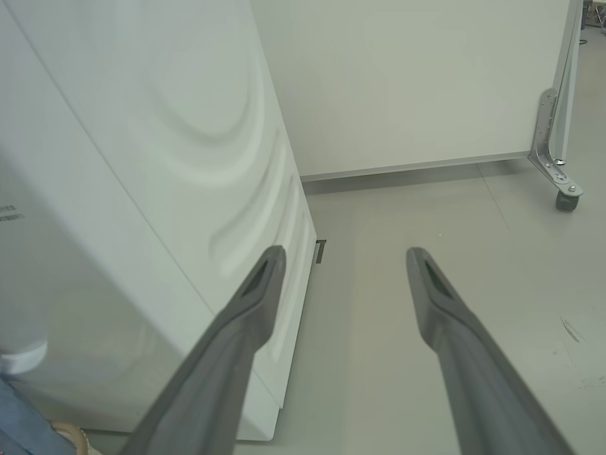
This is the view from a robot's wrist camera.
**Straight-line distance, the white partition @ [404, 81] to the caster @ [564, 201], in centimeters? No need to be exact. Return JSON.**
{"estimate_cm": 43}

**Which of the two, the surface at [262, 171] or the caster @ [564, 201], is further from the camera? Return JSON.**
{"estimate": "caster @ [564, 201]"}

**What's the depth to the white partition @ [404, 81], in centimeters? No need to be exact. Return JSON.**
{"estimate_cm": 65}

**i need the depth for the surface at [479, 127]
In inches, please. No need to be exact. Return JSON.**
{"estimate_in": 27}

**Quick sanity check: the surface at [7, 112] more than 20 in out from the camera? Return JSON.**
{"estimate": false}

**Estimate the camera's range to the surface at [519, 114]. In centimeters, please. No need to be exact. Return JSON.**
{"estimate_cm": 65}

